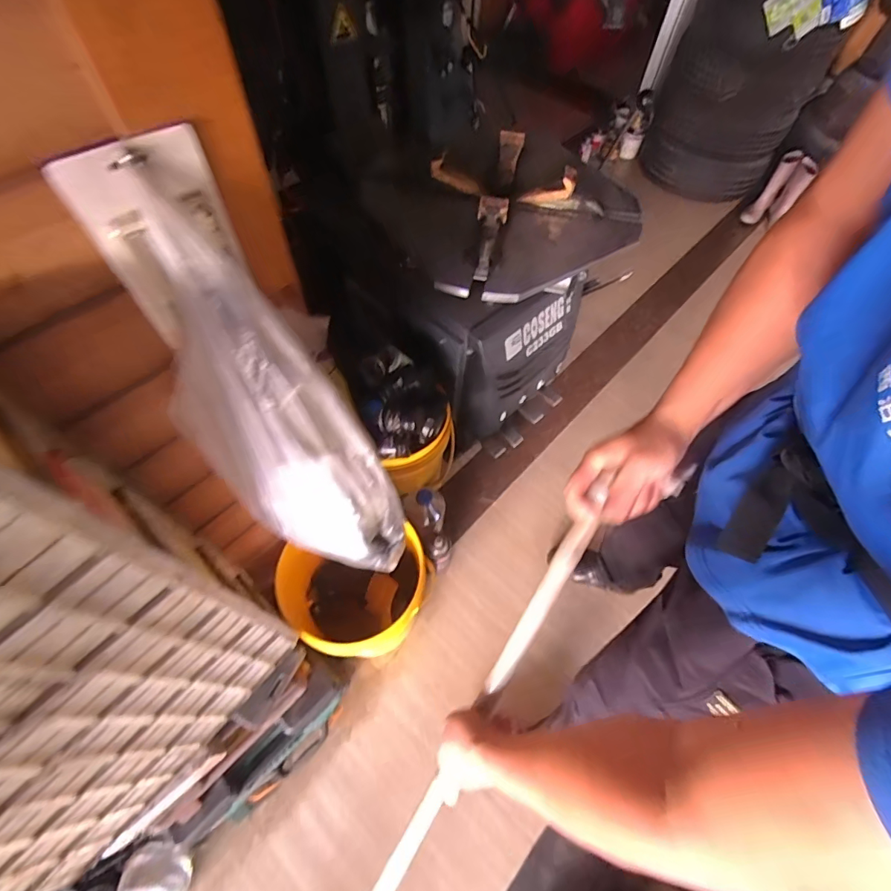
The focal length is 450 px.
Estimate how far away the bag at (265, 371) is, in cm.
45.0
